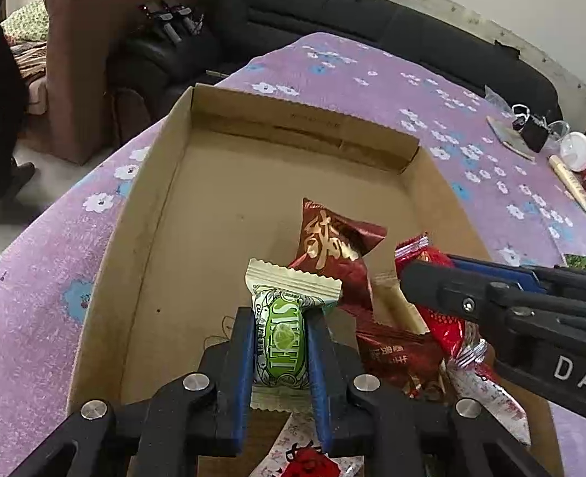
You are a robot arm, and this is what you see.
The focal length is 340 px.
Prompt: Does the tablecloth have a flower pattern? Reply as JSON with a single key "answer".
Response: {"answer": "yes"}

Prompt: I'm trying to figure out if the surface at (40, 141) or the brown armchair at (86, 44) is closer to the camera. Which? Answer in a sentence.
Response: Of the brown armchair at (86, 44) and the surface at (40, 141), the one nearer the lens is the brown armchair at (86, 44).

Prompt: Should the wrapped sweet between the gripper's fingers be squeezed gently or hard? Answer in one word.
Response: Gently

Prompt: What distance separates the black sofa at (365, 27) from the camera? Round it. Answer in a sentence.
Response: Relative to the camera, the black sofa at (365, 27) sits at a depth of 126 centimetres.

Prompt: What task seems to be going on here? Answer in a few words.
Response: Moving wrapped candies with a gripper

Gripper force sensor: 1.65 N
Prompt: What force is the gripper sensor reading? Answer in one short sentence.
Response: The gripper force sensor reads 1.65 N.

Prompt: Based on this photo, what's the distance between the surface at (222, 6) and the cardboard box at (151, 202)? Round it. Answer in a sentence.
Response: The surface at (222, 6) and the cardboard box at (151, 202) are 159 centimetres apart.

